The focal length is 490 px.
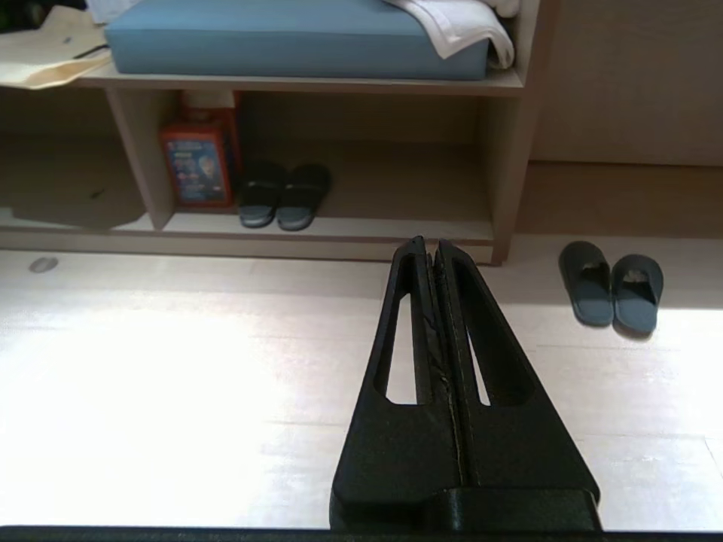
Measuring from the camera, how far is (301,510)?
735mm

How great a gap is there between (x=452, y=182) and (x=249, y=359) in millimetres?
698

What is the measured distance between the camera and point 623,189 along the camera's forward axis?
4.511ft

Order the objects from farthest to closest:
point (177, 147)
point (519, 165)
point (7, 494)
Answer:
point (177, 147), point (519, 165), point (7, 494)

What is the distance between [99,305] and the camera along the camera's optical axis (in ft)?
3.57

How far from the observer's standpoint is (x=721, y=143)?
1.41 metres

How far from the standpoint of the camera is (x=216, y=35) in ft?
2.97

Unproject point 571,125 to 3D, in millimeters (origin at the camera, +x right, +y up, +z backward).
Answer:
(638, 443, -1430)

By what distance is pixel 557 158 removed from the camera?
1.50m

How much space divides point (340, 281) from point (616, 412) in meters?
0.62

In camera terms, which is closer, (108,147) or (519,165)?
(519,165)

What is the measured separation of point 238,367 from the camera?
0.94 metres

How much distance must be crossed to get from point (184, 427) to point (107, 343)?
28.5cm

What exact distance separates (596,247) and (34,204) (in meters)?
1.40

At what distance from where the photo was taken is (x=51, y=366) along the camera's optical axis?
965 millimetres

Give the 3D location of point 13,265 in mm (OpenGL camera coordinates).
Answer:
(-823, 13, -1198)

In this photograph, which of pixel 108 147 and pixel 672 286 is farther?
pixel 108 147

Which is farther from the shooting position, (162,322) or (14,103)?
(14,103)

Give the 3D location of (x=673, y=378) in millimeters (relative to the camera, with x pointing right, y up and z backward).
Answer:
(597, -206, -883)

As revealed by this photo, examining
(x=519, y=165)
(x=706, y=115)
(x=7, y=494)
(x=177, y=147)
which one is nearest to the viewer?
(x=7, y=494)

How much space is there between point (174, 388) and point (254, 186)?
54.0 centimetres

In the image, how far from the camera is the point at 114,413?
0.88 m

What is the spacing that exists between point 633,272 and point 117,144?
1.46 m
